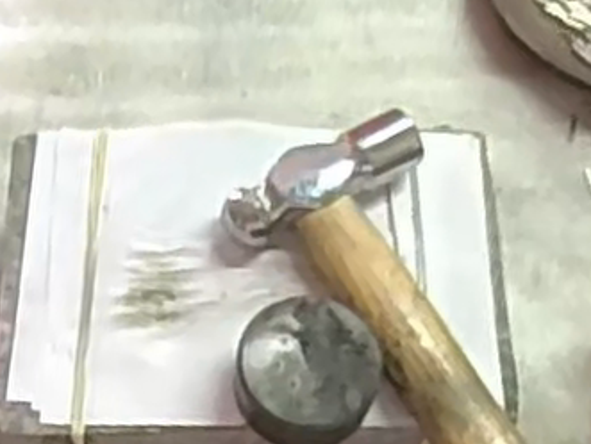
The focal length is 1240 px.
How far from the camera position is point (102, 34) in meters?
0.47

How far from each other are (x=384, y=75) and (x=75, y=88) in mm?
115

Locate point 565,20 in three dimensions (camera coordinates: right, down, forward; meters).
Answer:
(0.101, -0.076, 0.488)

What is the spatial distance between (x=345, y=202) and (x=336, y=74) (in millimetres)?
116

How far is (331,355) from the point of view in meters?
0.33

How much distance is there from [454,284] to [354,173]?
0.141 ft

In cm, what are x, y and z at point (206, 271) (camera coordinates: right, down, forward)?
(-2.6, 1.5, 36.0)

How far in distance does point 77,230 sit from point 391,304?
0.09 meters

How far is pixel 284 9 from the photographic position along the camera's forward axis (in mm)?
480

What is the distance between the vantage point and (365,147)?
36.3cm

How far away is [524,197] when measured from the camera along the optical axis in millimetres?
453

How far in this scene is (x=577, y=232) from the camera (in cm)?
44.8

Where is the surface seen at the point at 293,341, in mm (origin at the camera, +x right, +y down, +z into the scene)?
(-1, 32, 332)

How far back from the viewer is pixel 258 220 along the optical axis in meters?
0.36

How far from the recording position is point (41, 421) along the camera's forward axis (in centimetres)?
33.5

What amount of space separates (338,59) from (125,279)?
0.15m

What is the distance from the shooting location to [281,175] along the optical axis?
357mm
